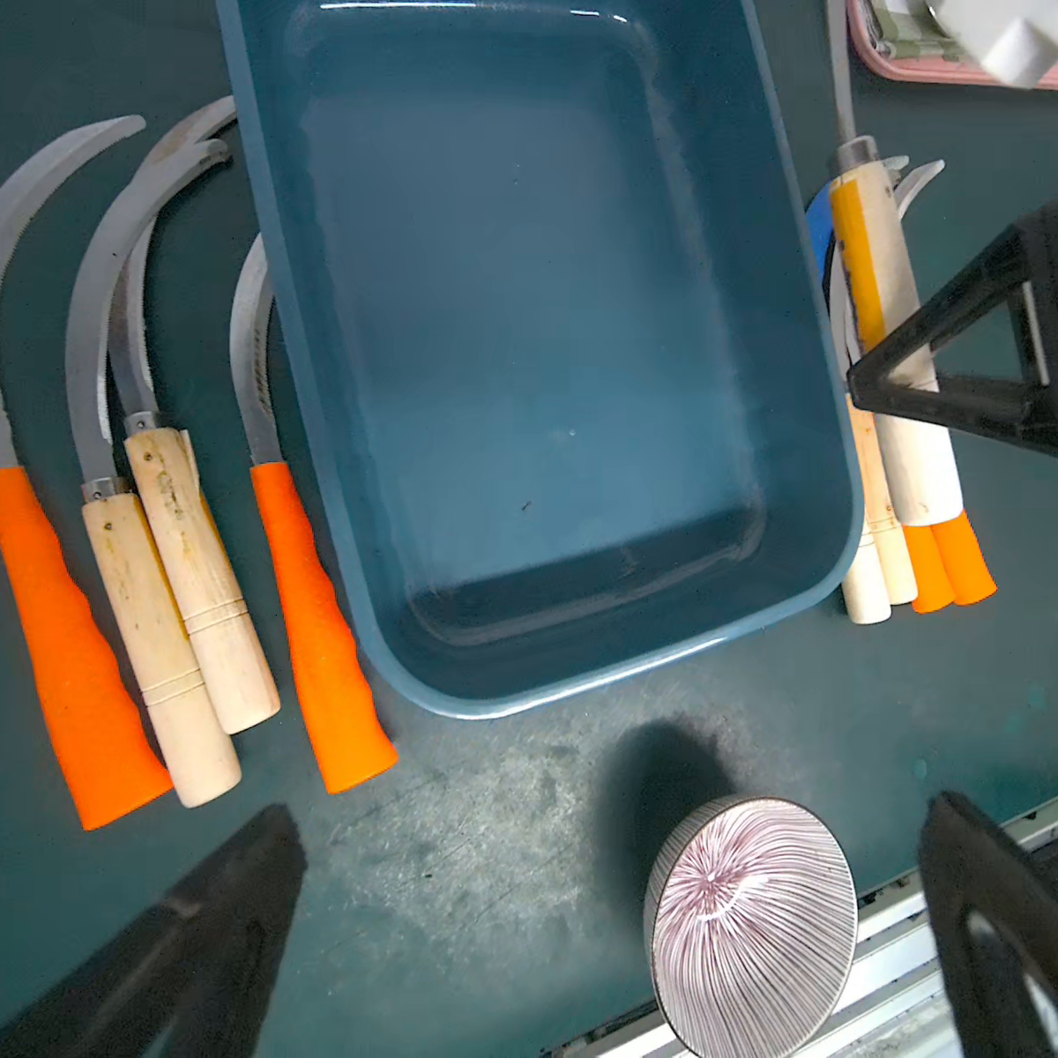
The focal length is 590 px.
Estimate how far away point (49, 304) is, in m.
0.263
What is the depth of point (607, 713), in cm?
32.7
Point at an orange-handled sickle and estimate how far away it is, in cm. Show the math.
Location: (336, 699)
Edges: (234, 296), (362, 782)
Size in the image = √((362 - 234)² + (782 - 296)²) = 503 px
Physical size ≈ 22.2 cm
Distance from the camera = focal length · physical size / size in the image = 590 · 22.2 / 503 = 26.0 cm
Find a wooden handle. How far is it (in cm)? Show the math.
Location: (160, 450)
Edges: (149, 430), (254, 724)
Size in the image = √((254 - 149)² + (724 - 430)²) = 312 px
Physical size ≈ 12.7 cm
Distance from the camera = focal length · physical size / size in the image = 590 · 12.7 / 312 = 24.0 cm
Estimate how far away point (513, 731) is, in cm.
31.2
